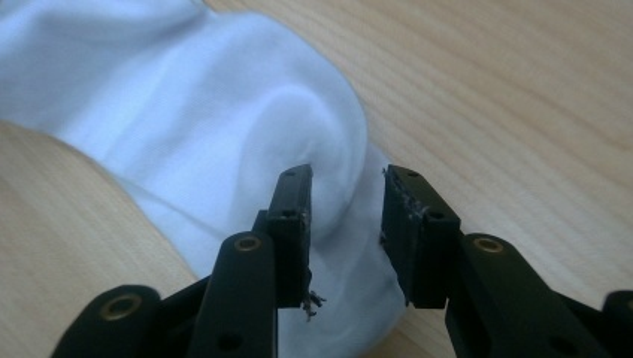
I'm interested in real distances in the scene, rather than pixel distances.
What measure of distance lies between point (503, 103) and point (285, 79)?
0.094 meters

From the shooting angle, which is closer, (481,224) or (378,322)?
(378,322)

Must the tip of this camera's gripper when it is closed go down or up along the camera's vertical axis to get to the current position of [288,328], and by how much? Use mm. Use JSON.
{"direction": "down", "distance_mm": 38}

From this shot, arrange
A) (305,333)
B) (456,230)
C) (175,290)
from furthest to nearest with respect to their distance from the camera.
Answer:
1. (175,290)
2. (305,333)
3. (456,230)

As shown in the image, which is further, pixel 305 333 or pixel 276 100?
pixel 276 100

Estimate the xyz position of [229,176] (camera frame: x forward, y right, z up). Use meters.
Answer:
(0.114, -0.030, 0.001)

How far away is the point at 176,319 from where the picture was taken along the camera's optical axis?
6.2 cm

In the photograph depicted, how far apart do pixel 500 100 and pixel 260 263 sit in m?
0.128

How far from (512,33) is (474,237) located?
0.397ft

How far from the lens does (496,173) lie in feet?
0.433

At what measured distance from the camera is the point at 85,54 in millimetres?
128

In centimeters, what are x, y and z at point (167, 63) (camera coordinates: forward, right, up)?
(12.9, -5.9, 4.6)

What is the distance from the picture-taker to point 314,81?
12.7 cm

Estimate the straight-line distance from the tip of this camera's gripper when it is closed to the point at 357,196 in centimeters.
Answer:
0.6

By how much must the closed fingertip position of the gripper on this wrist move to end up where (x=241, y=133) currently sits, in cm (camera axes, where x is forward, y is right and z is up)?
(0.9, -3.7, 2.3)

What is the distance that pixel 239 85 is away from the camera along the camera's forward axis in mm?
128

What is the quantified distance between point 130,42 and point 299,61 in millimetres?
69

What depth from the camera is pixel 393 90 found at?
141 mm

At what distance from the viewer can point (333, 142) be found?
115 mm

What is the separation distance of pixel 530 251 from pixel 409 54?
0.096 meters

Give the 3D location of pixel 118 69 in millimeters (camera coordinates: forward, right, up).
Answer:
(130, -80, 44)

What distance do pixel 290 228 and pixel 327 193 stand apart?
0.119 feet

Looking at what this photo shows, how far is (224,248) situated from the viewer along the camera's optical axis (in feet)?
0.229

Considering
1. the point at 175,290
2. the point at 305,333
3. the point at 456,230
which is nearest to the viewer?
the point at 456,230

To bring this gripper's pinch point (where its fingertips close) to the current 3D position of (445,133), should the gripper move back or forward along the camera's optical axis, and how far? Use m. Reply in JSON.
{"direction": "forward", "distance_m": 0.024}

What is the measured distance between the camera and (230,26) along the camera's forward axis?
13.4 centimetres
